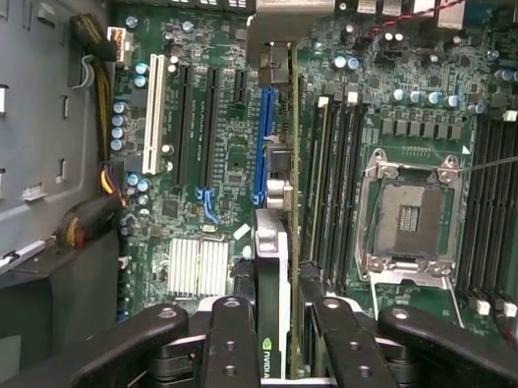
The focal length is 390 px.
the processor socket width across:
0.078m
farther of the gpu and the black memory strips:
The black memory strips
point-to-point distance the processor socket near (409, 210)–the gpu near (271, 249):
0.198m
